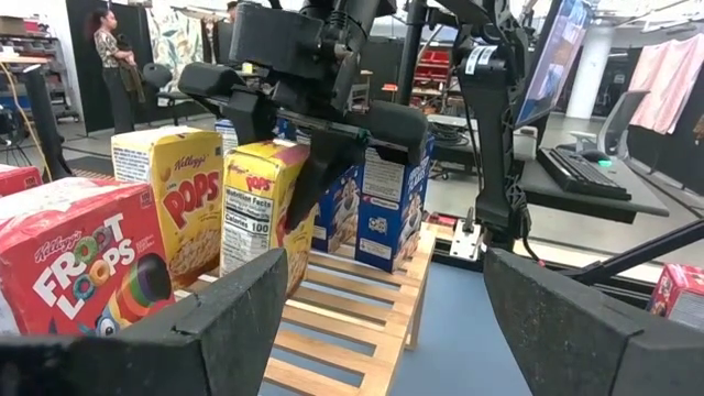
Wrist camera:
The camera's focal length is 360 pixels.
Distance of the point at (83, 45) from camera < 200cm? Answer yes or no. no
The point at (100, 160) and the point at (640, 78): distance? 685cm
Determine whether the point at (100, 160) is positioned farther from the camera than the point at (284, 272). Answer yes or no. yes
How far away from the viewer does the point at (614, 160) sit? 142cm
